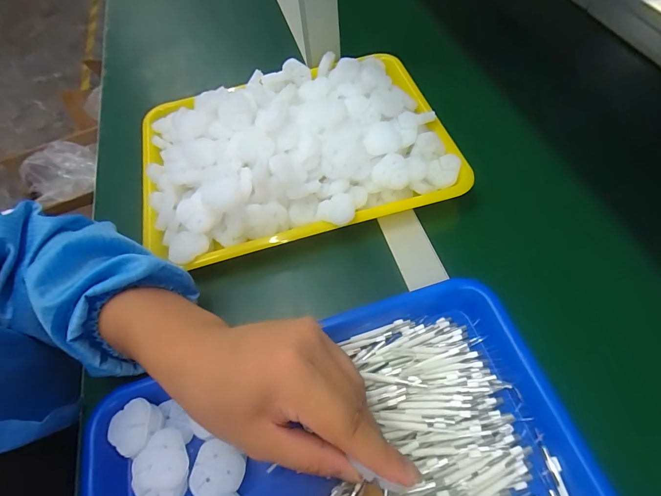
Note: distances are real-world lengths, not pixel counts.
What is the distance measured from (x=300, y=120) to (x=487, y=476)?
0.339 m

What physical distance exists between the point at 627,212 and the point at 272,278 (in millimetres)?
1369

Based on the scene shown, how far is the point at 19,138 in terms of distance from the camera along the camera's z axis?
4.596 ft

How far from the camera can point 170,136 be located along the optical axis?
40.5 centimetres

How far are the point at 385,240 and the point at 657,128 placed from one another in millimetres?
1240

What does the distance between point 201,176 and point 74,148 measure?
58.1 centimetres

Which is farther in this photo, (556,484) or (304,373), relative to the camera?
(556,484)

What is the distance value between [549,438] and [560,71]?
3.662 ft

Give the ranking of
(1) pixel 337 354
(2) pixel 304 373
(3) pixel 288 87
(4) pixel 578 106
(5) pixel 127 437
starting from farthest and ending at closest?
(4) pixel 578 106, (3) pixel 288 87, (5) pixel 127 437, (1) pixel 337 354, (2) pixel 304 373

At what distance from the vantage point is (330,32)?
0.835 meters

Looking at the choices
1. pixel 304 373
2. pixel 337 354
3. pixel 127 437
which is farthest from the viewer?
pixel 127 437

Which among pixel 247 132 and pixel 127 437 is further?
pixel 247 132

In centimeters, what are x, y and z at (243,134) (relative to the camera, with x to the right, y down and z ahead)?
(-8.8, -11.5, 36.4)

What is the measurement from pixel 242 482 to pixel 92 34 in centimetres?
216.4

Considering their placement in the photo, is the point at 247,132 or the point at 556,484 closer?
the point at 556,484

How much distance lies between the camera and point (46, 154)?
0.708m

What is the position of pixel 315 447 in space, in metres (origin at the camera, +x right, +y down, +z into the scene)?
(-0.009, 0.115, 0.207)

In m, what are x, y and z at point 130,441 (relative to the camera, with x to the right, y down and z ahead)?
(-0.145, 0.141, 0.260)

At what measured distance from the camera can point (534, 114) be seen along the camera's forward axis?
117.2cm

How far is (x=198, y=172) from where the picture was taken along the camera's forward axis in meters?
0.360

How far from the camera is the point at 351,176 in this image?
1.168ft

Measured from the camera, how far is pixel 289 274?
0.362 meters

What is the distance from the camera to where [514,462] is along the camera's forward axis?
0.811ft
